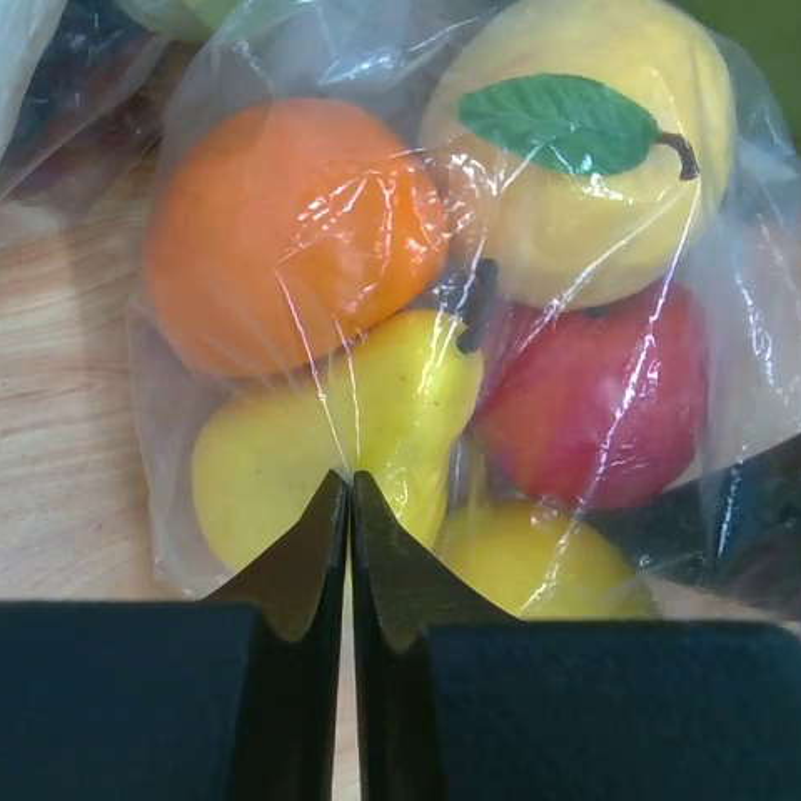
I'm curious how wide the red fruit @ (593, 416) is. Report lengths in millimetres. Leave out the unit. Answer: 62
How far away from the viewer does the yellow fruit @ (578, 241) sit? Report lengths in millimetres. Leave out the unit. Answer: 164
please estimate depth for the bag @ (506, 259)
Report lengths in millimetres. Leave out the unit. Answer: 165
What is the distance between the camera and the orange fruit @ (299, 221)? Report lengths in millimetres. Leave out the unit. Answer: 147
With the gripper opened to 100 millimetres, will the orange fruit @ (299, 221) fit between the fingers? Yes or no? Answer: Yes
